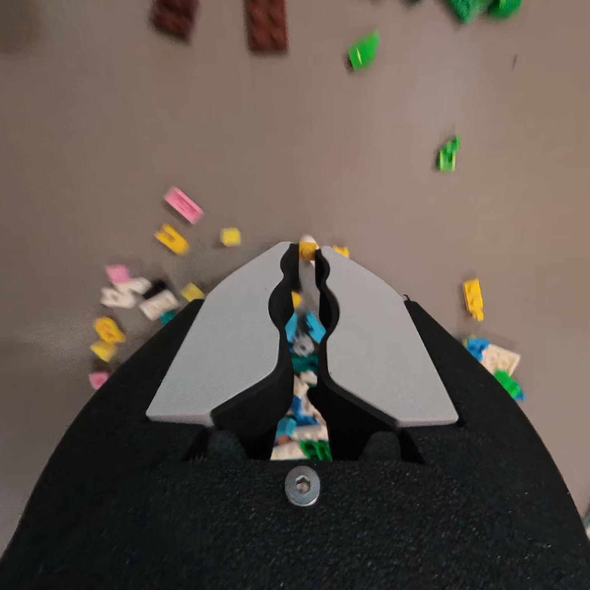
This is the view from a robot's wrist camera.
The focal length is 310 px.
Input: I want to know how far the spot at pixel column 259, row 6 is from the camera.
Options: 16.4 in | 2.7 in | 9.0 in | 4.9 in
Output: 4.9 in
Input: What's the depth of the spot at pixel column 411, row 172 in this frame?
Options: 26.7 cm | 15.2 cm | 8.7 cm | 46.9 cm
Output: 15.2 cm
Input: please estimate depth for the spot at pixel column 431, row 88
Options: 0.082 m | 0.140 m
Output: 0.140 m
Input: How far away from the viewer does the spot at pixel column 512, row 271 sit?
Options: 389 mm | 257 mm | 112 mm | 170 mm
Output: 170 mm
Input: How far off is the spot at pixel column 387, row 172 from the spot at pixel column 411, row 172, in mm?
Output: 13 mm
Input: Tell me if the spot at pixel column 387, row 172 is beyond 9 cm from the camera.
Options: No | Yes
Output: Yes
